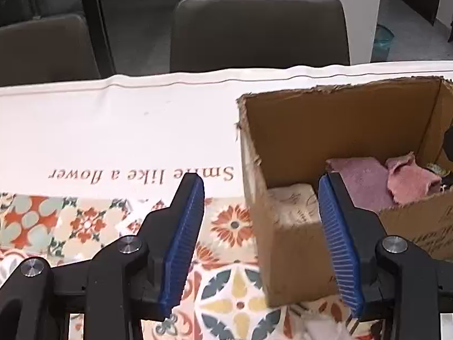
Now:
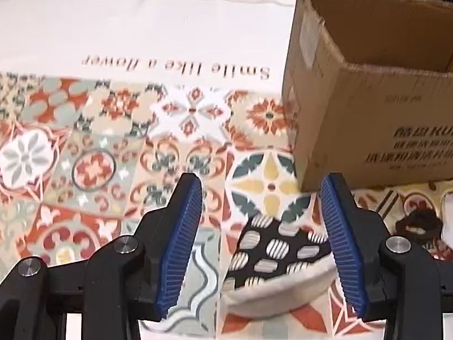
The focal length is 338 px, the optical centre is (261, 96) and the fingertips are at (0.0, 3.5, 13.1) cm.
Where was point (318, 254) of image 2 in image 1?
out of view
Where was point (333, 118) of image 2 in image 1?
[280, 265]
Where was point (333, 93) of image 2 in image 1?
[274, 244]
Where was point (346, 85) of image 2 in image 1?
[285, 239]
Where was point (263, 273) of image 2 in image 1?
out of view
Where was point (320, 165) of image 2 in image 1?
[281, 292]
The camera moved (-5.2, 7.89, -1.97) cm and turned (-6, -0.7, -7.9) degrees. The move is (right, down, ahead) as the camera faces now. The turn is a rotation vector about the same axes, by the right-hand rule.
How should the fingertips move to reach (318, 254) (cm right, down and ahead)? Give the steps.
Match in image 1: out of view, so can't triangulate
Depth ≈ 22.7 cm
Right of the camera ≈ 4.2 cm
Down from the camera ≈ 11.6 cm
From the fingertips = (right, down, depth) − fingertips = (4.2, 11.6, 22.7) − (0.0, 3.5, 13.1) = (4.2, 8.1, 9.6) cm
Between the fingers? no
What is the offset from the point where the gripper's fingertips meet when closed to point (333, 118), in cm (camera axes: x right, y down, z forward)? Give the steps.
Match in image 1: (280, 265)
Lens distortion: too large to triangulate
Depth ≈ 24.6 cm
Right of the camera = (x − centre x) × depth / focal length = (333 − 261) × 24.6 / 338 = 5.2 cm
Down from the camera = (y − centre y) × depth / focal length = (118 − 96) × 24.6 / 338 = 1.6 cm
From the fingertips = (right, down, depth) − fingertips = (5.2, 1.6, 24.6) − (0.0, 3.5, 13.1) = (5.2, -1.9, 11.5) cm
Between the fingers? no
